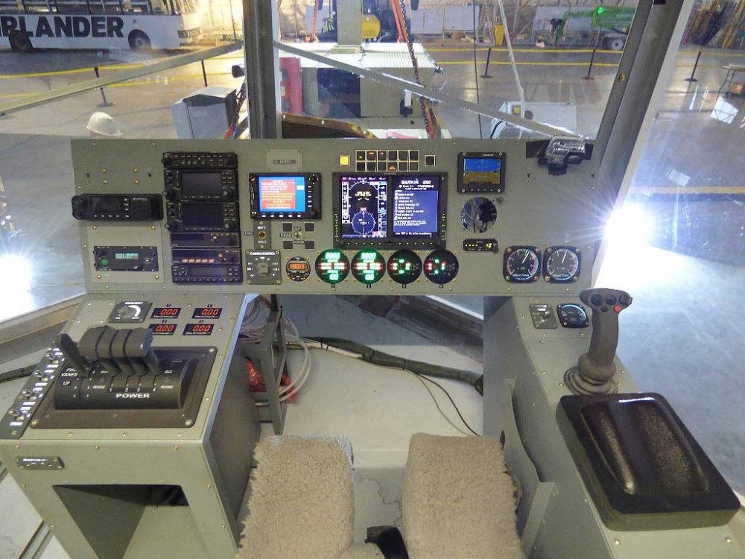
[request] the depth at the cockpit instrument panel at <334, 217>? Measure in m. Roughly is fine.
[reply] ~1.18 metres
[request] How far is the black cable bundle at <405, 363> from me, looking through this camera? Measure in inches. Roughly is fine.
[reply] ~63 inches
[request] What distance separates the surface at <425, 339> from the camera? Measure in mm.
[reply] ~1700 millimetres
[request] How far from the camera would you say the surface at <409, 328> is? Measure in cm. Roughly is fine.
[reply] ~174 centimetres
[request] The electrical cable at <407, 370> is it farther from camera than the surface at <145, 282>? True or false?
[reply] true
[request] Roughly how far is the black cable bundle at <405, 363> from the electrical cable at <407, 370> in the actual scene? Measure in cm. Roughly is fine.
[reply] ~2 centimetres
